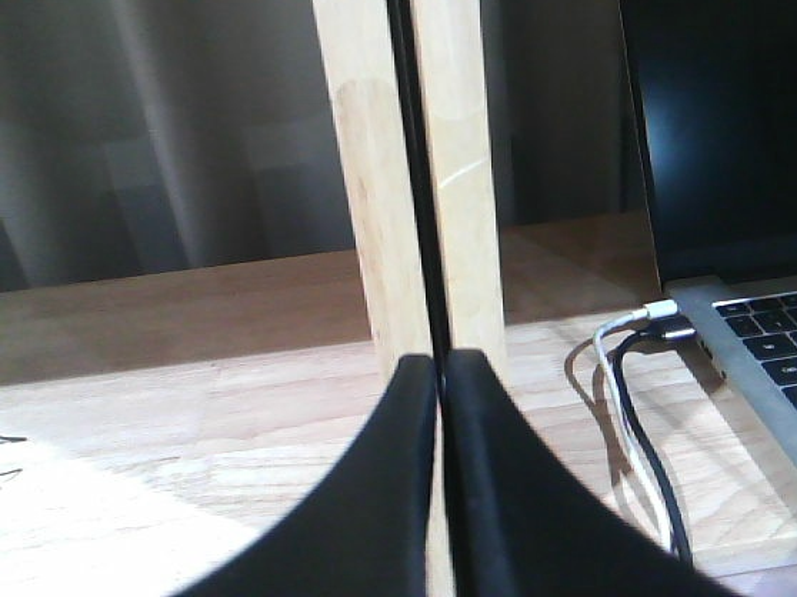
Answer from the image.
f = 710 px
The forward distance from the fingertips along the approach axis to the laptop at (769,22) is 33.6 cm.
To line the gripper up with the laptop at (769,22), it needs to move 20.1 cm to the right.
